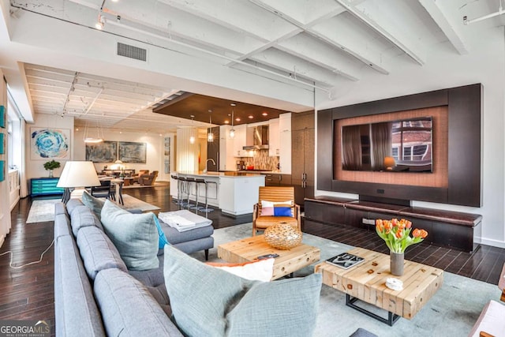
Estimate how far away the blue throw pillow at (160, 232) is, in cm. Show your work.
Edges: (154, 214), (161, 250)
Physical size ~ 31.8 cm
Size in pixels = sqrt((161 - 154)**2 + (250 - 214)**2) = 37 px
Focal length ~ 260 px
Depth = focal length * physical size / size in pixels = 260 * 31.8 / 37 = 223.5 cm
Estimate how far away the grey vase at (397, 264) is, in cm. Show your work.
Edges: (397, 252), (396, 276)
Physical size ~ 20.5 cm
Size in pixels = sqrt((397 - 396)**2 + (276 - 252)**2) = 24 px
Depth = focal length * physical size / size in pixels = 260 * 20.5 / 24 = 222.1 cm
